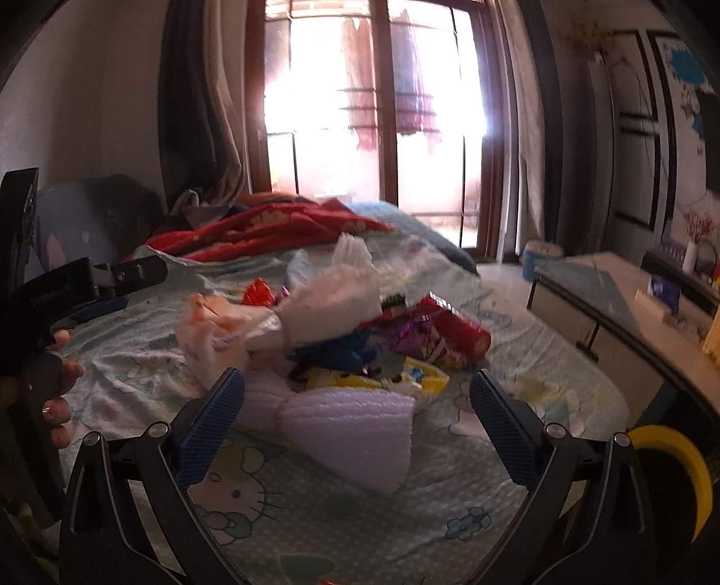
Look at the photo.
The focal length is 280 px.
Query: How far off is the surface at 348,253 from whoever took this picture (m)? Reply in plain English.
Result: Estimated at 0.29 meters.
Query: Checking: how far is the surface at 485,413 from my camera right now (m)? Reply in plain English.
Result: About 0.09 meters from the camera.
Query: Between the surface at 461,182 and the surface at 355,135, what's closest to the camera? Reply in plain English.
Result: The surface at 355,135, by the look of it.
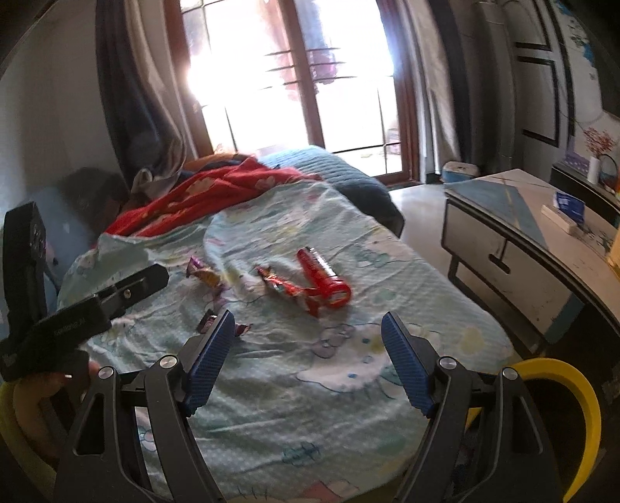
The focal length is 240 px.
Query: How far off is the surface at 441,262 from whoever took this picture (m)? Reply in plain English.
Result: Estimated at 1.09 meters.
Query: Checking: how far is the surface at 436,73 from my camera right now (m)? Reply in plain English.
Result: About 1.16 meters from the camera.
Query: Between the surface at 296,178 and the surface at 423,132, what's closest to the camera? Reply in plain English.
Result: The surface at 296,178, by the look of it.
